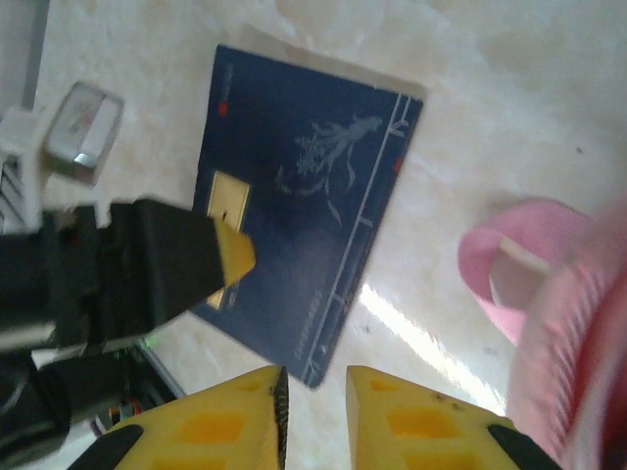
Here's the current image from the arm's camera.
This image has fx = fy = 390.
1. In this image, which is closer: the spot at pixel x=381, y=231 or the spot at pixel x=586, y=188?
spot at pixel x=586, y=188
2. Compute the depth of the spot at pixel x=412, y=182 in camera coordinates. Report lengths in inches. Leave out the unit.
8.1
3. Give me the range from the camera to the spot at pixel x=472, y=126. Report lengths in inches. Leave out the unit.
7.3
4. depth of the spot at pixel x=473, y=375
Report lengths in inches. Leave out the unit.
7.9
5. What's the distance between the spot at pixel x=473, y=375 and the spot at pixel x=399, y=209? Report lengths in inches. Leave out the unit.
3.8
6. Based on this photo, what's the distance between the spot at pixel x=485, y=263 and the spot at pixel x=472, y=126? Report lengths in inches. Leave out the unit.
2.6
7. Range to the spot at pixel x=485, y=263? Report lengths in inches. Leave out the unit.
7.2
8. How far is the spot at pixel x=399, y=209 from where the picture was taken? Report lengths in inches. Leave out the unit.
8.3
